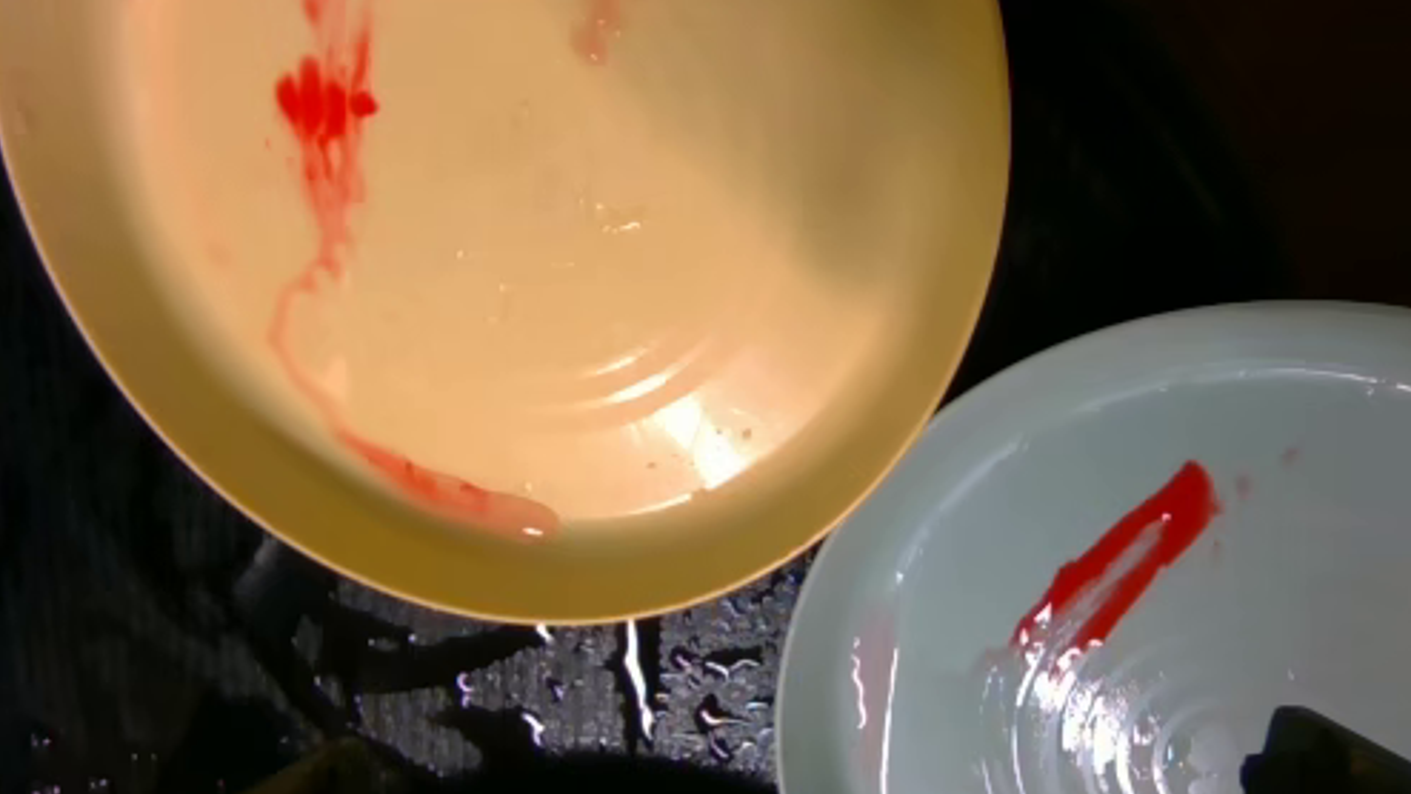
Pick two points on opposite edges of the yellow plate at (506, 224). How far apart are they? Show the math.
True size ≈ 17.9 cm
Edge pixels: (55, 287), (986, 287)
Apparent size = 986 - 55 = 931 px
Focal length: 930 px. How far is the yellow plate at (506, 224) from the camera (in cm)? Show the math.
Depth = focal length × true size / apparent size = 930 × 17.9 / 931 = 17.9 cm
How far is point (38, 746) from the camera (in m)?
0.240
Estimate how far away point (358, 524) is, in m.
0.203
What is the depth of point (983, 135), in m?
0.155
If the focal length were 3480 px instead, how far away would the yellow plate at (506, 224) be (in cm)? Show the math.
Depth = focal length × true size / apparent size = 3480 × 17.9 / 931 = 66.9 cm
